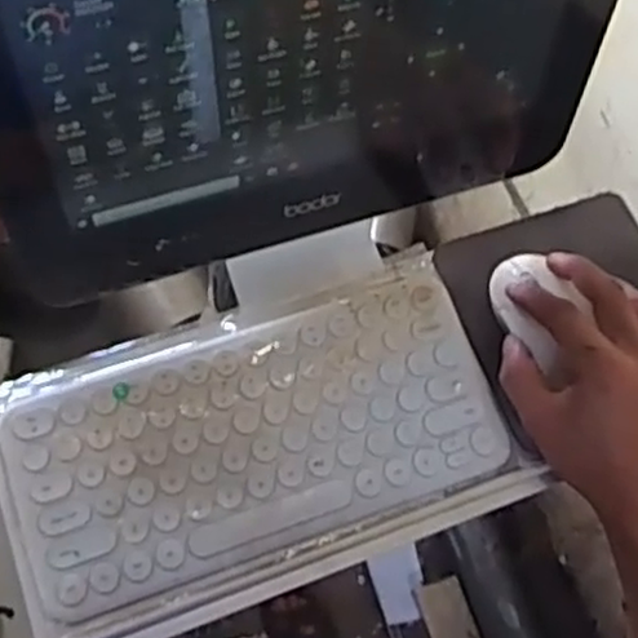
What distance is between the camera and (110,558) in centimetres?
50.8

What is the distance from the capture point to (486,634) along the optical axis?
1545 millimetres

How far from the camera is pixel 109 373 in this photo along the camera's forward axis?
0.542m

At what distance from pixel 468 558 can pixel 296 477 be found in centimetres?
114.0

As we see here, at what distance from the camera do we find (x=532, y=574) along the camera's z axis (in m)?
1.521

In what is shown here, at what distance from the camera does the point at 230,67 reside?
0.412m

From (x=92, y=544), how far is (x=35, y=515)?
3.6cm

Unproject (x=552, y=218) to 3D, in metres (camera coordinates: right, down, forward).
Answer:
(0.161, -0.070, 0.633)

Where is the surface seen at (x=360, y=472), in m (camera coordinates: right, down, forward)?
(0.024, 0.090, 0.541)

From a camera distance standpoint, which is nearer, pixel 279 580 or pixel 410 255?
pixel 279 580

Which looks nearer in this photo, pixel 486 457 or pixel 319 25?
pixel 319 25

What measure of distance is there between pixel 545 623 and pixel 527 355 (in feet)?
3.496

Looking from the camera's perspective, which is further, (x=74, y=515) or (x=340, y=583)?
(x=340, y=583)

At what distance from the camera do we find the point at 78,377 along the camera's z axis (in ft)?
1.773

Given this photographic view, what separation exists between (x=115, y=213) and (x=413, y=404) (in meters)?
0.214

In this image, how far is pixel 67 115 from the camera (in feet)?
1.317

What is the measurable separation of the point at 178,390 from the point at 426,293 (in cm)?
16.9

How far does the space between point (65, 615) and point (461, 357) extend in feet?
0.908

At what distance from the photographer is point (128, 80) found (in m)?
0.397

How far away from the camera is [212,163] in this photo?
46.3 cm

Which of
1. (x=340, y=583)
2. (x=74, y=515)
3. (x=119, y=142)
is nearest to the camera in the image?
(x=119, y=142)

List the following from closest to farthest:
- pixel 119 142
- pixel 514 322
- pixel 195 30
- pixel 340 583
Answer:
pixel 195 30 < pixel 119 142 < pixel 514 322 < pixel 340 583

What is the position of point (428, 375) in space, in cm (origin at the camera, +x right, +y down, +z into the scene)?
(6.7, 3.4, 56.5)
